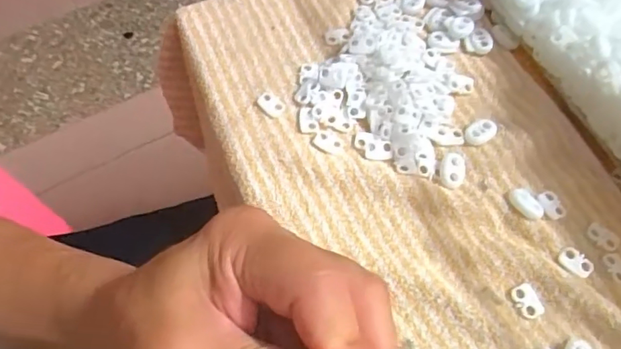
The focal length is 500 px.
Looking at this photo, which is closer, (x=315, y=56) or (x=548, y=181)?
(x=548, y=181)

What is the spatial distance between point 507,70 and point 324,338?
0.282 metres

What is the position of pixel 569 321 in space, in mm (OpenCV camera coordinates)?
(144, 82, 282)

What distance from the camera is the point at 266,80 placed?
13.65 inches

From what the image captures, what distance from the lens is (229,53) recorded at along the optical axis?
0.354 m

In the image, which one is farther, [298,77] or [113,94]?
[113,94]

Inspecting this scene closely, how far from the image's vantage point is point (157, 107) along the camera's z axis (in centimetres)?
91.0

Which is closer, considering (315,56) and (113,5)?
(315,56)

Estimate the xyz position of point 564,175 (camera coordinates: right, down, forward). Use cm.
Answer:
(16.2, 0.1, 32.2)

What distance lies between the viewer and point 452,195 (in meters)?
0.309

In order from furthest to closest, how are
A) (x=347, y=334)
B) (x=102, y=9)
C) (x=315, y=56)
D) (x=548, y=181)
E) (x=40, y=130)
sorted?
(x=102, y=9) → (x=40, y=130) → (x=315, y=56) → (x=548, y=181) → (x=347, y=334)

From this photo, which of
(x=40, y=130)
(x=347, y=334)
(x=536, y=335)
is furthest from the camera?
(x=40, y=130)

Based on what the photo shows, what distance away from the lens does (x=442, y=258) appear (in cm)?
29.6

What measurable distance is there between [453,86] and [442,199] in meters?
0.086

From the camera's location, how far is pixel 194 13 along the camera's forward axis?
0.371m

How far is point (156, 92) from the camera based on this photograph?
0.926 meters

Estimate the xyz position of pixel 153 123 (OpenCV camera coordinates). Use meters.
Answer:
(-0.281, -0.092, 0.902)

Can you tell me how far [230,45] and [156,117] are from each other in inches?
23.18

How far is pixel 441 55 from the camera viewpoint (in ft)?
1.174

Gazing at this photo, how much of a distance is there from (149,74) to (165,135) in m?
0.145

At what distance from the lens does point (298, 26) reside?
0.369m

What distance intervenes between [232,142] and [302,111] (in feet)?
0.167

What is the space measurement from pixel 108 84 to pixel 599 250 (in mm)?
873
